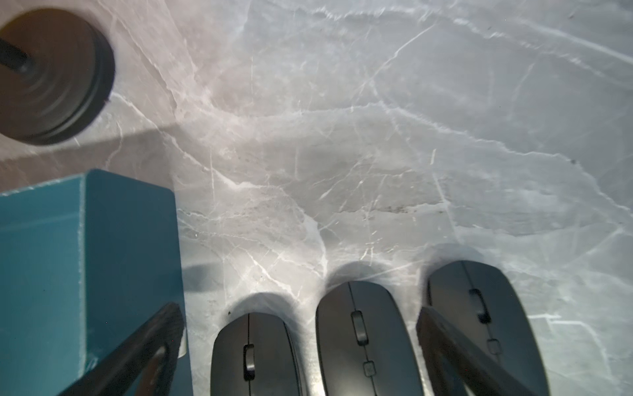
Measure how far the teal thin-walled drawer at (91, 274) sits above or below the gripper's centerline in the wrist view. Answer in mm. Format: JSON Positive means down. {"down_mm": -6}
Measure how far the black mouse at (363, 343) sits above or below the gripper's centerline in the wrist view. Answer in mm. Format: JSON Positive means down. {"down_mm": 47}
